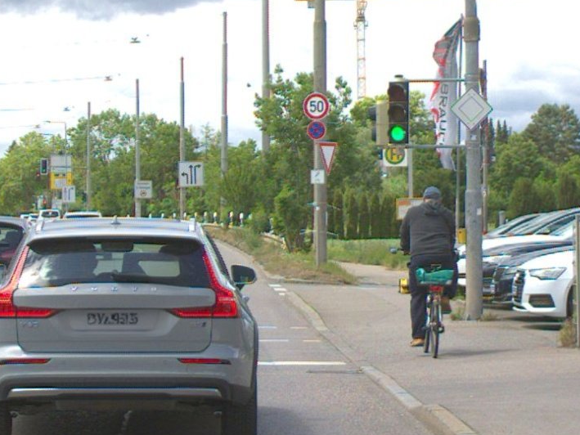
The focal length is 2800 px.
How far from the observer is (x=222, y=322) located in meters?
17.0

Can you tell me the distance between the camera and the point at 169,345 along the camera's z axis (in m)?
17.1

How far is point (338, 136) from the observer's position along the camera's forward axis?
6180cm

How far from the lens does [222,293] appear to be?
1709cm

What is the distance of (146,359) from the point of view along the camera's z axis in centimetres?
1697

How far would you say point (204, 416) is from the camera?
663 inches

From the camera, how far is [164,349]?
665 inches

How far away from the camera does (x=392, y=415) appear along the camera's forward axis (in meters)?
22.4

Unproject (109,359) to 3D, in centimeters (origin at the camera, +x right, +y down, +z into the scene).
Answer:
(-110, 86, 1698)

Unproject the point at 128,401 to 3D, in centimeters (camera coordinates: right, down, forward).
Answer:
(-98, 110, 1688)

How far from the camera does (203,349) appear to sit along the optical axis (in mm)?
17023
